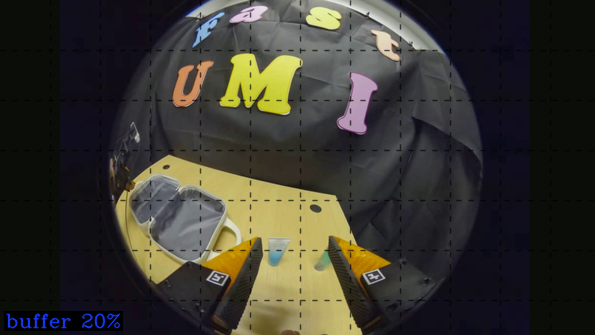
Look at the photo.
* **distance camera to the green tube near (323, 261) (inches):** 13
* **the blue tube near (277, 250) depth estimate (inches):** 12
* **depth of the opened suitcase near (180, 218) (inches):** 14
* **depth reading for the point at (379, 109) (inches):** 24
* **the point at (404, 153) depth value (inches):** 29
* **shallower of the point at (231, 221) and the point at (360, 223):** point at (231, 221)
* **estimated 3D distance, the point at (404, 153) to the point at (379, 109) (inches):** 13
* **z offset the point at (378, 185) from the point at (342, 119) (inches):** 7
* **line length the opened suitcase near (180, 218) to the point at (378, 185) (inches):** 38
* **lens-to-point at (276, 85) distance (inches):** 22
